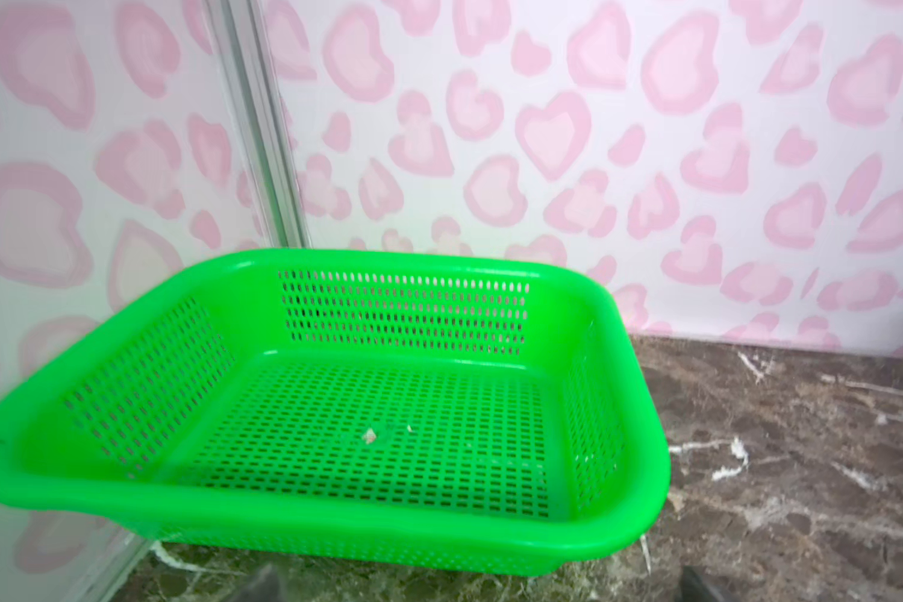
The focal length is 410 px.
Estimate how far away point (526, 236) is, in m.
0.463
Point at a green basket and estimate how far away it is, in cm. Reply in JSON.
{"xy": [313, 516], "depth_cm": 18.0}
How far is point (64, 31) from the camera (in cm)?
25.5
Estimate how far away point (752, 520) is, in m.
0.291
